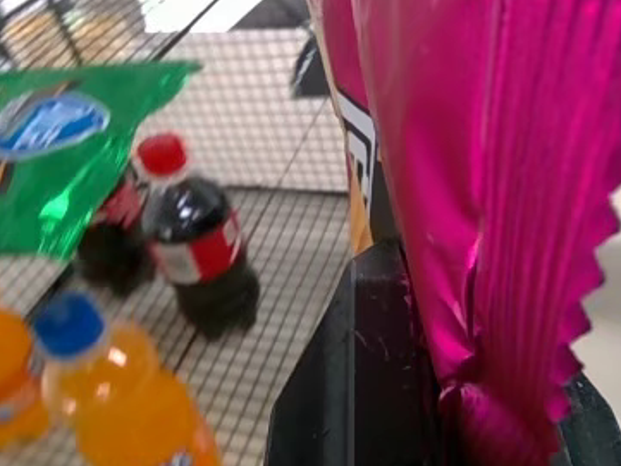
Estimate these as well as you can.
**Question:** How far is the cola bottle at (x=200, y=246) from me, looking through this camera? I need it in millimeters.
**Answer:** 428

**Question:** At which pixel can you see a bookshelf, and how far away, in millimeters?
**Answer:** not in view

